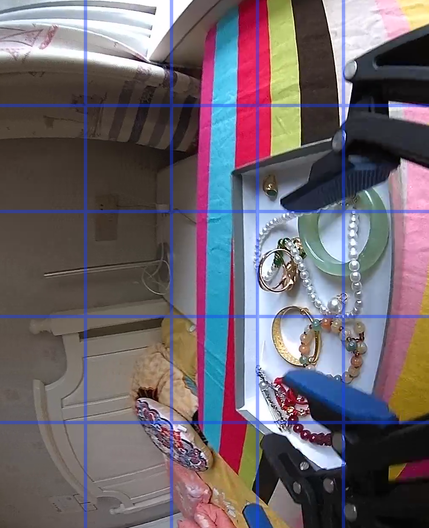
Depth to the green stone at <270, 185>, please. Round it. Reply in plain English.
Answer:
Seen from the camera, the green stone at <270, 185> lies at a depth of 10 inches.
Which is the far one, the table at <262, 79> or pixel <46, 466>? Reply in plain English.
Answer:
From the camera's viewpoint, the farther of the table at <262, 79> and pixel <46, 466> is pixel <46, 466>.
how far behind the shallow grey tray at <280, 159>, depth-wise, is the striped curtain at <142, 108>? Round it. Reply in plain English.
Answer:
How much farther the striped curtain at <142, 108> is than the shallow grey tray at <280, 159> from the camera: 16 inches.
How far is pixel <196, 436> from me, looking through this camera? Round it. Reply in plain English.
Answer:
In this image, the depth of pixel <196, 436> is roughly 30 inches.
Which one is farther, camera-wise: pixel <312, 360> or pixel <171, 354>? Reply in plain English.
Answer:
Between pixel <312, 360> and pixel <171, 354>, the more distant from the lens is pixel <171, 354>.
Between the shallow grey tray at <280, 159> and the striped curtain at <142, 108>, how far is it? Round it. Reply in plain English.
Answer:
As the crow flies, the striped curtain at <142, 108> to the shallow grey tray at <280, 159> is 23 inches.
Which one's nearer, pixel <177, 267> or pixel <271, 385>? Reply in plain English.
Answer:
Looking at pixel <177, 267> and pixel <271, 385>, what sits nearer the lens is pixel <271, 385>.
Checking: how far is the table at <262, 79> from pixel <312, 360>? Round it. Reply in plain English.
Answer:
The actual distance between the table at <262, 79> and pixel <312, 360> is close to 12 inches.
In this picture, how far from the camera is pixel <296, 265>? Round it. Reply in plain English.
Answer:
From where the picture was taken, pixel <296, 265> is about 9 inches away.
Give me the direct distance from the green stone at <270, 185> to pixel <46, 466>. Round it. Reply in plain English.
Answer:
Measured point to point, the green stone at <270, 185> and pixel <46, 466> are 66 inches apart.
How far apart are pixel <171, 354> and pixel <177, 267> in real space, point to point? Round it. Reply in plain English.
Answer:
The estimated distance from pixel <177, 267> to pixel <171, 354> is 14 inches.
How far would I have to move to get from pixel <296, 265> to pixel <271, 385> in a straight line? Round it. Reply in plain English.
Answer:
distance from pixel <296, 265> to pixel <271, 385> is roughly 5 inches
